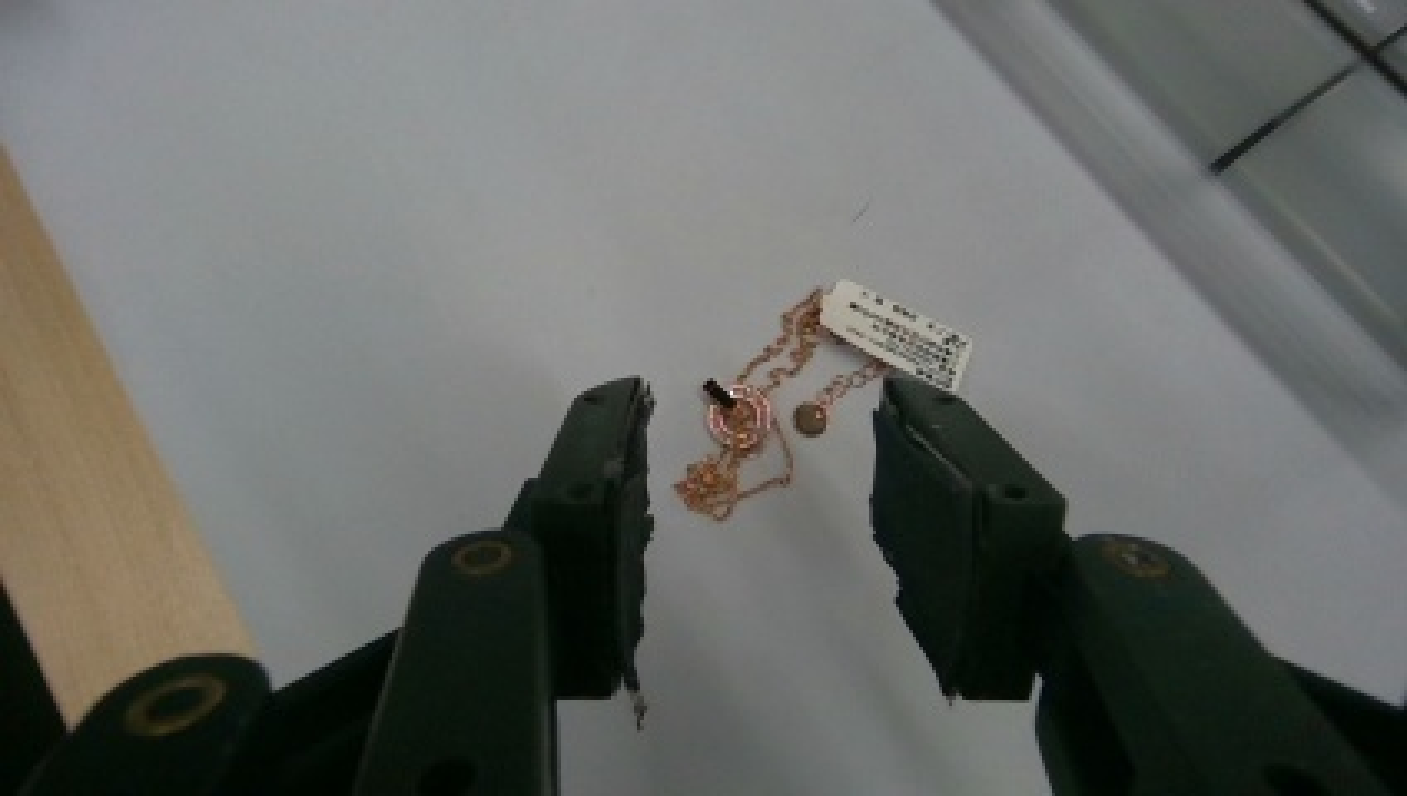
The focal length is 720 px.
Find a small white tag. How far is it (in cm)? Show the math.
Location: (871, 323)
Edge pixels: (825, 302), (963, 367)
Apparent size = √((963 − 825)² + (367 − 302)²) = 153 px
Actual size ≈ 3.1 cm
Depth = focal length × actual size ÷ apparent size = 720 × 3.1 ÷ 153 = 14.6 cm
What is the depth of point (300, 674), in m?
0.143
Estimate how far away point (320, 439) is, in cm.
15.3
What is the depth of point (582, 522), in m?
0.073
